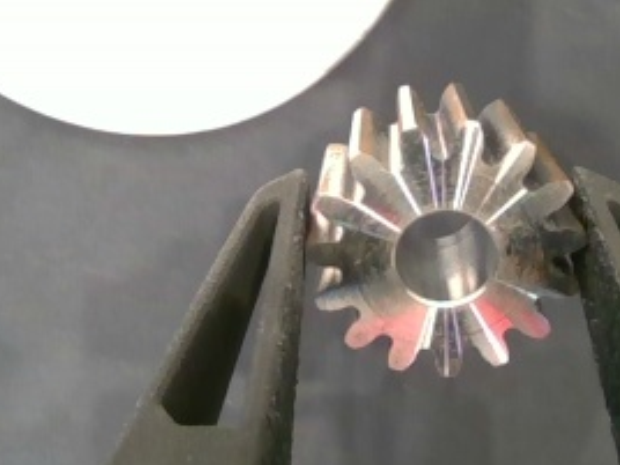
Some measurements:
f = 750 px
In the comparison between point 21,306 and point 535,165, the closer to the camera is point 535,165.
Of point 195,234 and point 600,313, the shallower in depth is point 600,313.
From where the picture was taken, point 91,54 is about 0.18 m away.
